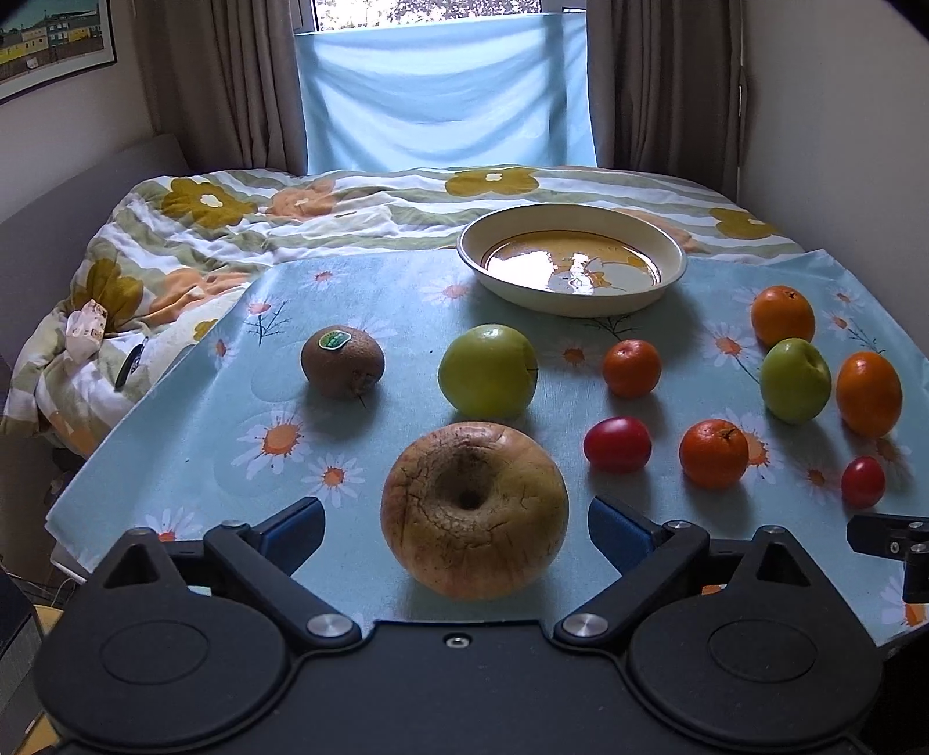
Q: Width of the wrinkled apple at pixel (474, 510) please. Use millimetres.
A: I'd estimate 69 millimetres.
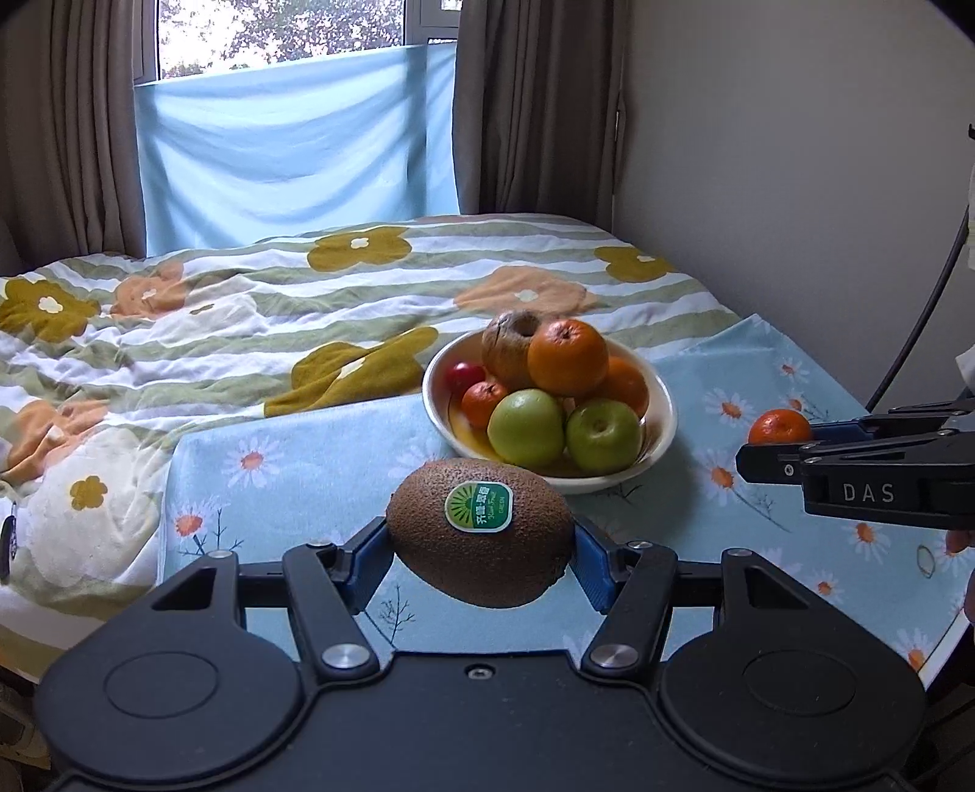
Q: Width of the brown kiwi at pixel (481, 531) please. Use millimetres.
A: I'd estimate 57 millimetres.
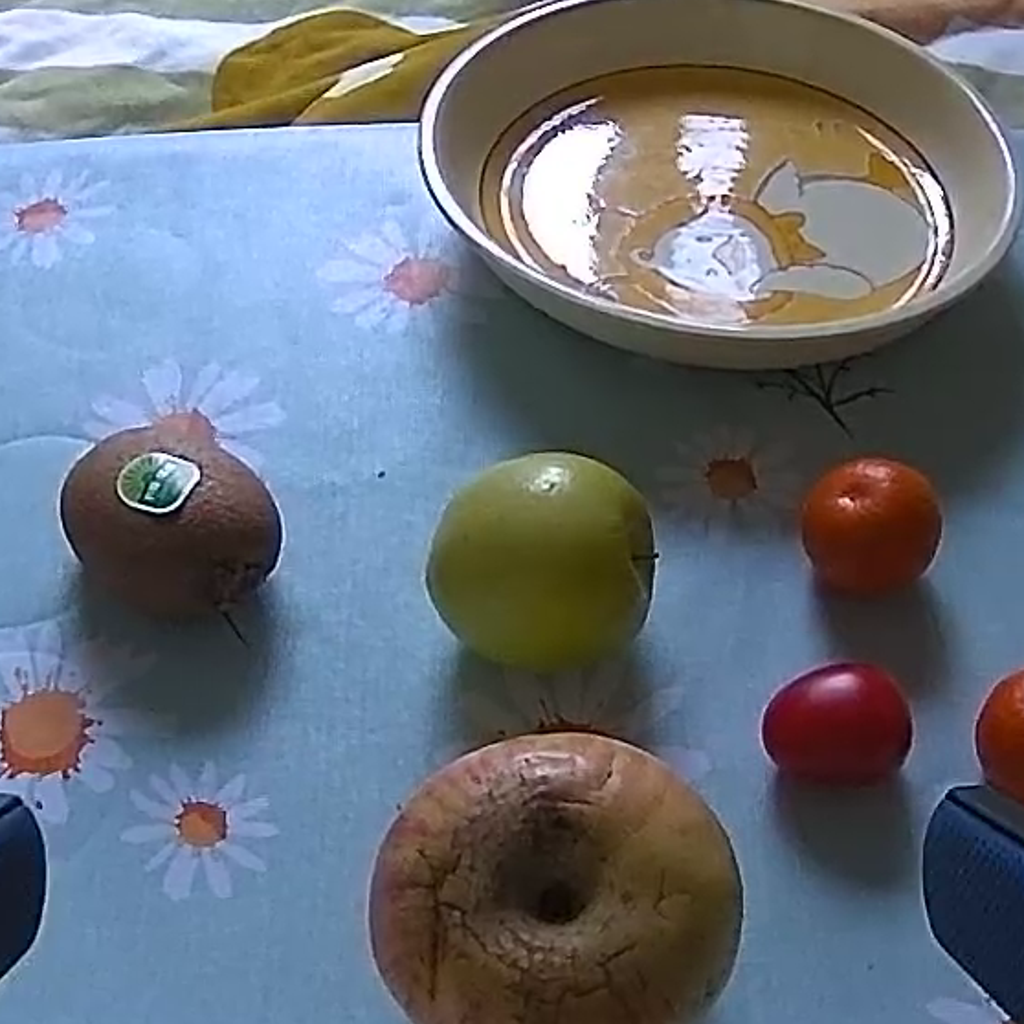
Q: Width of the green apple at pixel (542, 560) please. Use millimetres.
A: I'd estimate 53 millimetres.
